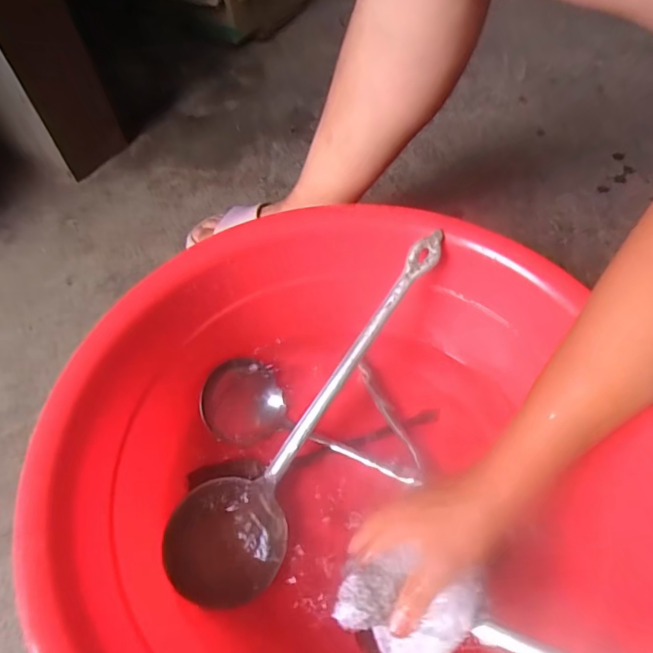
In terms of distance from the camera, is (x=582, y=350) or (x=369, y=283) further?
(x=369, y=283)

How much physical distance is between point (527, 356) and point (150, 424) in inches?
14.06

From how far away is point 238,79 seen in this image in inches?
41.26

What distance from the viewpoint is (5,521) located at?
1.623 ft

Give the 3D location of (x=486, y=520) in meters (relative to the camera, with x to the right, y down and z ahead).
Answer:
(0.104, 0.126, 0.319)

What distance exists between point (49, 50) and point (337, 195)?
603mm

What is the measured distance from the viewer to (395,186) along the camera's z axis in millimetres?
792

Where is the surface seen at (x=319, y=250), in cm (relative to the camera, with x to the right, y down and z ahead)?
(-0.7, -7.6, 49.2)

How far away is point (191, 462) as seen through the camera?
1.597ft

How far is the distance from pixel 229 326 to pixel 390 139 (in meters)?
0.242

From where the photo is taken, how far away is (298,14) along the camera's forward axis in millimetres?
1254

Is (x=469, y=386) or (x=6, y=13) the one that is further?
(x=6, y=13)

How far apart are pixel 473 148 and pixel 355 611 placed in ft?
2.566

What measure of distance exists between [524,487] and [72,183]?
0.820 metres

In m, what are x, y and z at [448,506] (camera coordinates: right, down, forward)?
(0.082, 0.121, 0.329)

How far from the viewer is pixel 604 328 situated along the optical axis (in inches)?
11.14

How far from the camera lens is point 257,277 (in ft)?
1.615

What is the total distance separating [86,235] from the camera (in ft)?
2.422

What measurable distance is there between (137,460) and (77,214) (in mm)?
521

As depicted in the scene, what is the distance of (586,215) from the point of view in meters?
0.706

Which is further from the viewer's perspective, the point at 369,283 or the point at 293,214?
the point at 369,283

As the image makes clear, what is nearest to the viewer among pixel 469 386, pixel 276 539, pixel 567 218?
pixel 276 539

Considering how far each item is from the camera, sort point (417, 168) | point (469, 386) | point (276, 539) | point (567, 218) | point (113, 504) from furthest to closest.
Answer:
point (417, 168) > point (567, 218) > point (469, 386) > point (276, 539) > point (113, 504)
